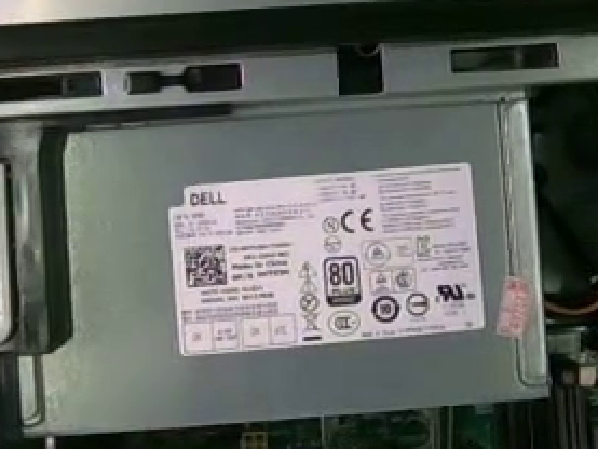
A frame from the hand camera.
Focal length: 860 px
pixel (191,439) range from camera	355 millimeters
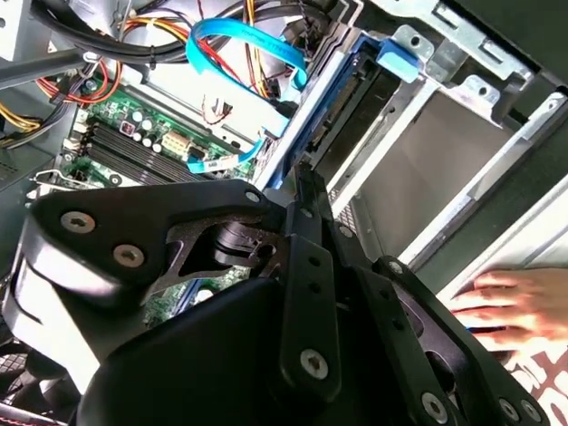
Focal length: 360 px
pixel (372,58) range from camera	148 millimeters
